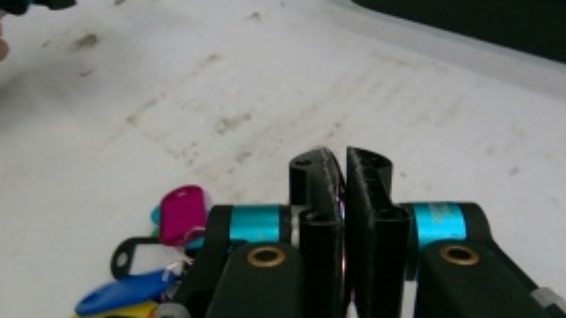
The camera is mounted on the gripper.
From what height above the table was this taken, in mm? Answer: It's 150 mm up.
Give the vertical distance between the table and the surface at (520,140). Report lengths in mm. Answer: Its height is 0 mm.
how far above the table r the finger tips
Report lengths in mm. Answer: The tips are 58 mm up.
